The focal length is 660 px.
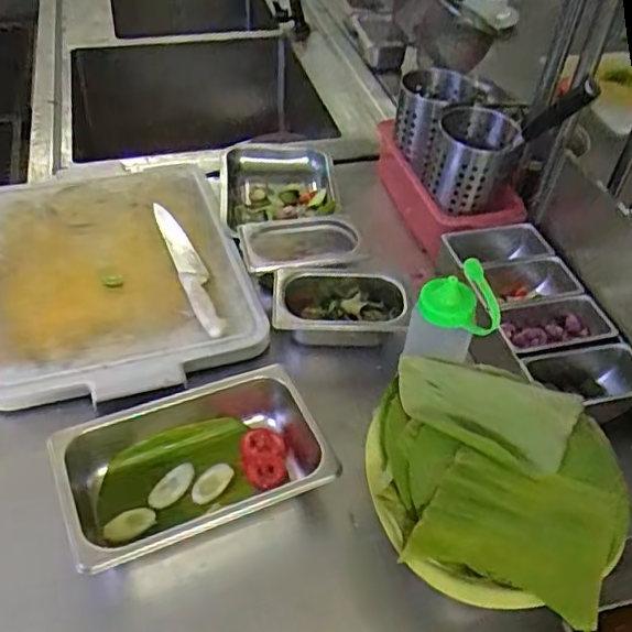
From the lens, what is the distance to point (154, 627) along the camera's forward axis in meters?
0.613

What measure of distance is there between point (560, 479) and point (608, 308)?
0.276 m

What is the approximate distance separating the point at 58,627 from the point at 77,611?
0.79 inches

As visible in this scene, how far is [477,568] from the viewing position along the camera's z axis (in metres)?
0.562

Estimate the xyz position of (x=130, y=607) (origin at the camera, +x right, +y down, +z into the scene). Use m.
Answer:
(-0.177, 0.278, 0.630)

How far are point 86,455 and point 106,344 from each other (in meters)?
0.163

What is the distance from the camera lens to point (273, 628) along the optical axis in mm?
624

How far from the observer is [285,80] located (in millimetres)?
1529

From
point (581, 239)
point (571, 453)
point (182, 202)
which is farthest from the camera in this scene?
point (182, 202)

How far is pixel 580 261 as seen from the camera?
2.782 feet

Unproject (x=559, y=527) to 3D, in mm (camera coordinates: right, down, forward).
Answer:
(215, 187, 583)

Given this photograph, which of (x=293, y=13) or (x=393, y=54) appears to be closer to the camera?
(x=393, y=54)

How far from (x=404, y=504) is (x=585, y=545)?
0.157m

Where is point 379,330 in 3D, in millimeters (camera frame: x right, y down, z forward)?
(79, 18, 821)

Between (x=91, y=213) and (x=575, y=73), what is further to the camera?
(x=91, y=213)

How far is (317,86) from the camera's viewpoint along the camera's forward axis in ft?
4.524

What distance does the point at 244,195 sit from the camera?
1042 mm

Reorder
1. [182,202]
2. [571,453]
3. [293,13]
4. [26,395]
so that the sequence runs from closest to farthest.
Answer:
1. [571,453]
2. [26,395]
3. [182,202]
4. [293,13]

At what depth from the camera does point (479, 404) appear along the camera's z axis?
65.3cm

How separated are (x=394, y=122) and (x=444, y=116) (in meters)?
0.124

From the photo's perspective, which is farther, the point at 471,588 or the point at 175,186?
the point at 175,186

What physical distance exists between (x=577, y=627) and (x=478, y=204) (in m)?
0.561

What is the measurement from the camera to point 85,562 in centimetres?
58.8
